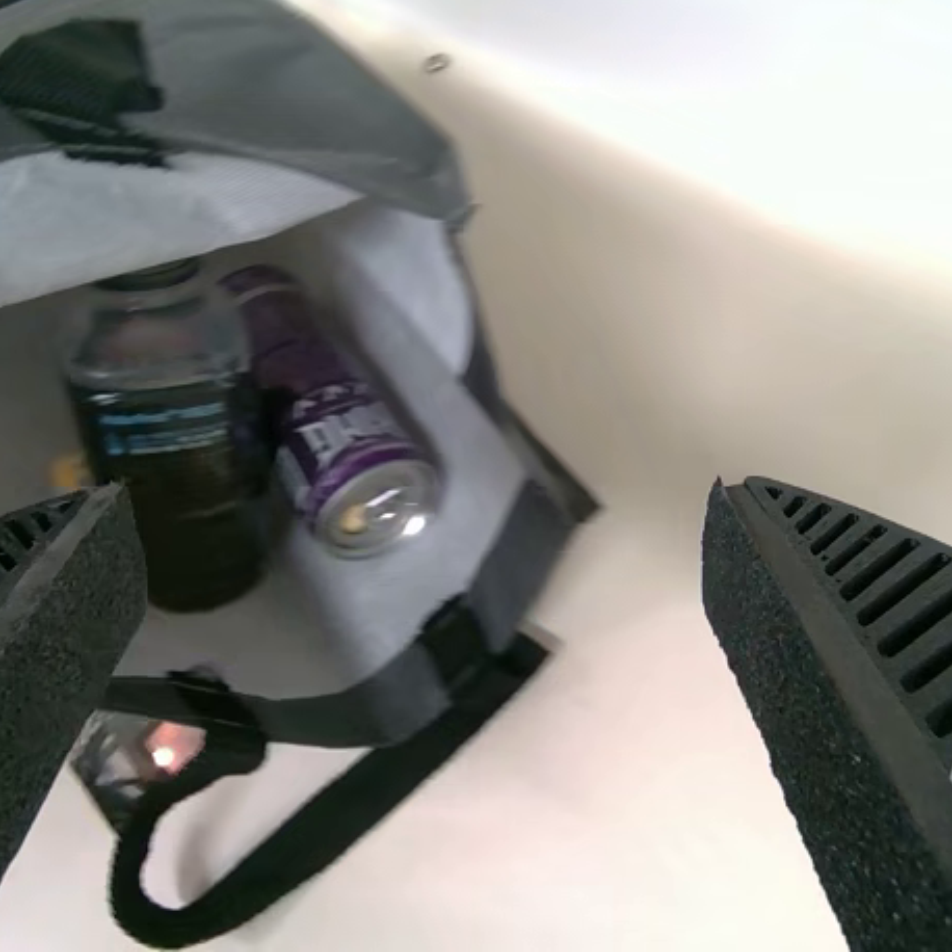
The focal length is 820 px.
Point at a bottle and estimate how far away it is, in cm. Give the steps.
Location: (154, 344)
Opposite edges: (88, 460), (255, 419)
Apparent size = sqrt((255 - 88)^2 + (460 - 419)^2) = 172 px
Physical size ≈ 5.9 cm
Depth = focal length * physical size / apparent size = 820 * 5.9 / 172 = 28.1 cm
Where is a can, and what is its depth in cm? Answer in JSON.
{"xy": [358, 479], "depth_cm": 30.6}
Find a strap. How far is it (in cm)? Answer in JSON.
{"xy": [385, 776], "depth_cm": 31.5}
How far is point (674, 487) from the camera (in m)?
0.35
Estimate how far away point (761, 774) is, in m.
0.29
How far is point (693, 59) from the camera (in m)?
0.40
